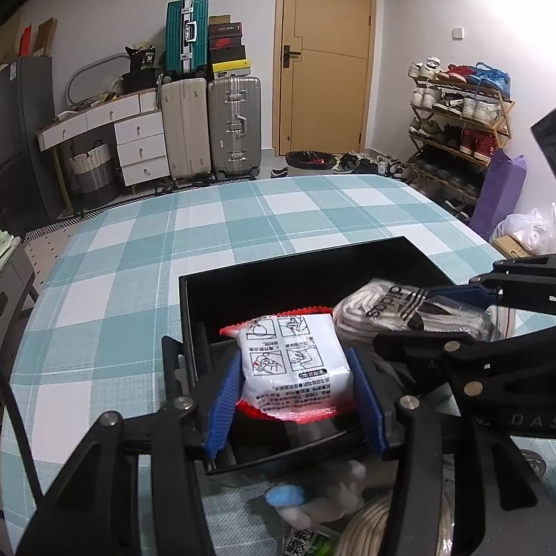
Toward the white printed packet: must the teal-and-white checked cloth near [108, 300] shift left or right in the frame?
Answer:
Right
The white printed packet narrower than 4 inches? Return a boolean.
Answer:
True
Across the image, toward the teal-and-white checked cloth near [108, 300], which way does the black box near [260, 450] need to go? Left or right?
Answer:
Left
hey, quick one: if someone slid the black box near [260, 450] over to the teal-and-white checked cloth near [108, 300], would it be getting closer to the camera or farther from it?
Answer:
Farther
